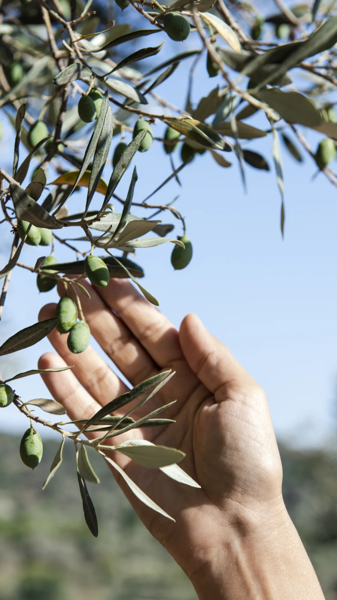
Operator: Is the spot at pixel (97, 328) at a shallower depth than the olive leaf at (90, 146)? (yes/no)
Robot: No
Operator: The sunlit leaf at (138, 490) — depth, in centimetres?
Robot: 37.1 cm
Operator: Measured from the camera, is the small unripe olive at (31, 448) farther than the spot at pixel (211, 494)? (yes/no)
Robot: No
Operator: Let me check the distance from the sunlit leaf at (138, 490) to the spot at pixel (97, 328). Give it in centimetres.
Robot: 25.1 cm
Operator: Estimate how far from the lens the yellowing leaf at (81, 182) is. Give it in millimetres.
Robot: 423 mm
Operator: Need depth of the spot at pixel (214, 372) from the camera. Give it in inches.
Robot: 22.1 in
